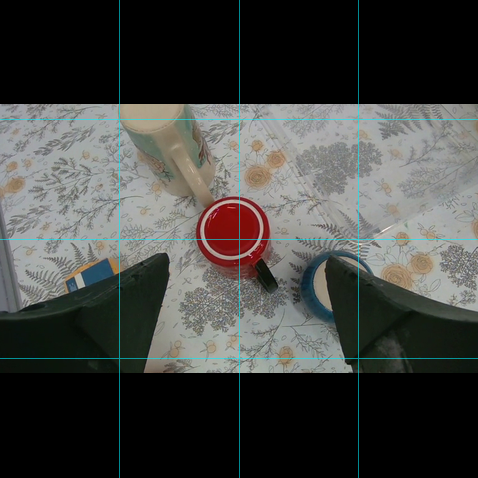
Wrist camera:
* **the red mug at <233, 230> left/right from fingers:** Left 1.5 centimetres
